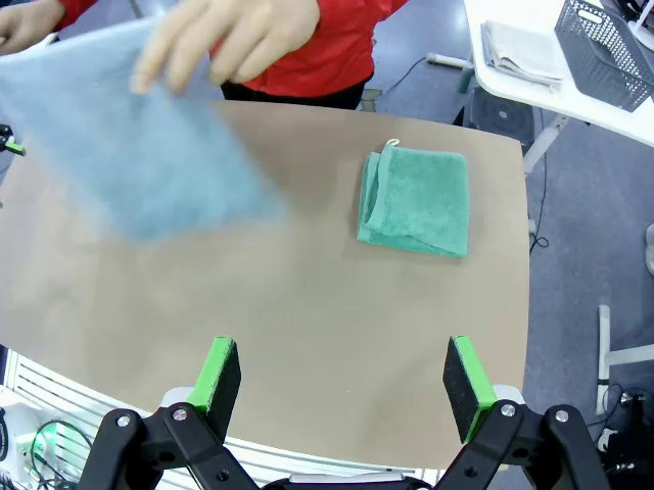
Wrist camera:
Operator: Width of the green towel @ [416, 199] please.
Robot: 7.0 inches
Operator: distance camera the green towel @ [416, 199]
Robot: 22.3 inches
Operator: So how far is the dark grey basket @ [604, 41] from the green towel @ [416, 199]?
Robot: 35.9 inches
